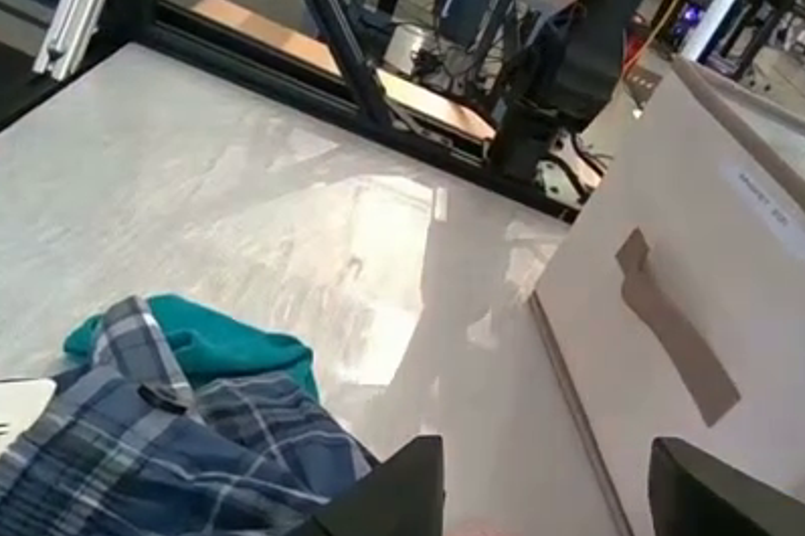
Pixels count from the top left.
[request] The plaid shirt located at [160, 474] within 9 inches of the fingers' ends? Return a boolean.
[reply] true
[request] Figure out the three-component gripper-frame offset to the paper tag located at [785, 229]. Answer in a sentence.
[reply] The move is 5 inches to the right, 0 inches up and 9 inches forward.
